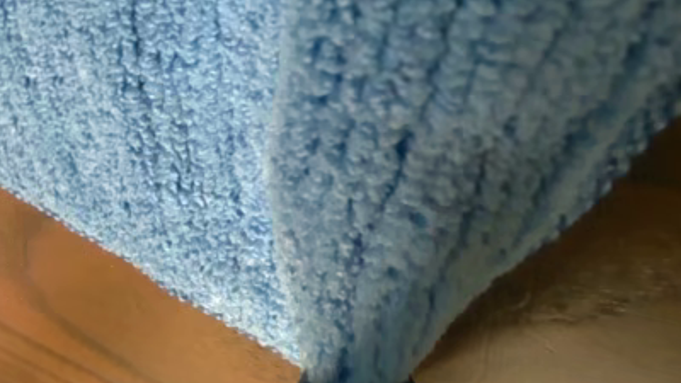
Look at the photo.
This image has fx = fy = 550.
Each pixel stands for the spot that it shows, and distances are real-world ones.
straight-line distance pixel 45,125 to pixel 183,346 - 61 mm.
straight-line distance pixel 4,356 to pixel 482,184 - 224 mm.
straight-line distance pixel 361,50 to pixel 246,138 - 29 mm.
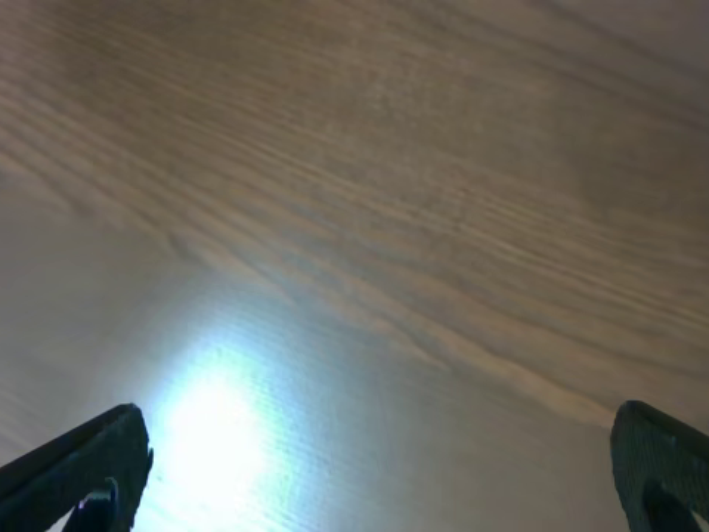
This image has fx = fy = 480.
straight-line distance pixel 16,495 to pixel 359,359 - 255 mm.
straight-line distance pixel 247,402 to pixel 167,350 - 67 mm.
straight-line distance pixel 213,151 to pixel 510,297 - 218 mm.
